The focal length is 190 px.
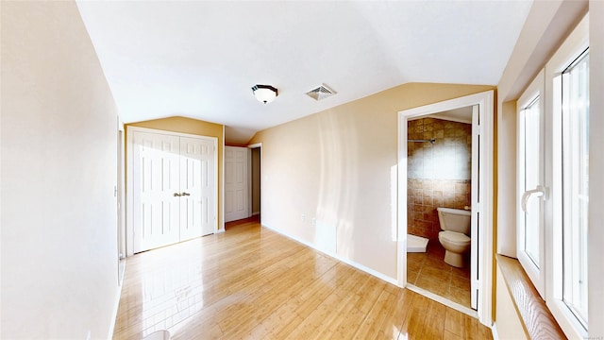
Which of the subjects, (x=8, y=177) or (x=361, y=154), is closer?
(x=8, y=177)

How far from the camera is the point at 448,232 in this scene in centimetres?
267

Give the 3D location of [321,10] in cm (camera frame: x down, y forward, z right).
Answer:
(-102, 121, 12)

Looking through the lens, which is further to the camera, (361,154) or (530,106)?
(361,154)

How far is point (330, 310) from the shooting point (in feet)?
5.78

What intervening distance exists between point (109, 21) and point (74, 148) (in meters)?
0.76

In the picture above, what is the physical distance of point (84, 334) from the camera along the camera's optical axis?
94 cm

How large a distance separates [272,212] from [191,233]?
1533mm

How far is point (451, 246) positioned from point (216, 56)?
340 cm

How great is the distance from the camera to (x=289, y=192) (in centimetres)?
364

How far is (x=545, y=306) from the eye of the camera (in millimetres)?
934

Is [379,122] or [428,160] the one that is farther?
[428,160]

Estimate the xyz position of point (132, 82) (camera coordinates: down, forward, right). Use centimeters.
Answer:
(-79, 170, -153)

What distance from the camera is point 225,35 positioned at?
136cm

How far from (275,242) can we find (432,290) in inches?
90.8

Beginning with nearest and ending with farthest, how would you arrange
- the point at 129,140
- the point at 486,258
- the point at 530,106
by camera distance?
the point at 530,106 < the point at 486,258 < the point at 129,140

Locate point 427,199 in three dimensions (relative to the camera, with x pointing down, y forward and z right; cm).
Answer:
(53, 334, 221)

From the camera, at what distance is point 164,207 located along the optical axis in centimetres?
317

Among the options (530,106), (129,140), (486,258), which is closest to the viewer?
(530,106)

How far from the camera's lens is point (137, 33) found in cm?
119

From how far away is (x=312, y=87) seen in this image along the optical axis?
222 cm

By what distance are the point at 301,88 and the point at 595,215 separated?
2206mm

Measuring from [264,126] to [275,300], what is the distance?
3044 millimetres
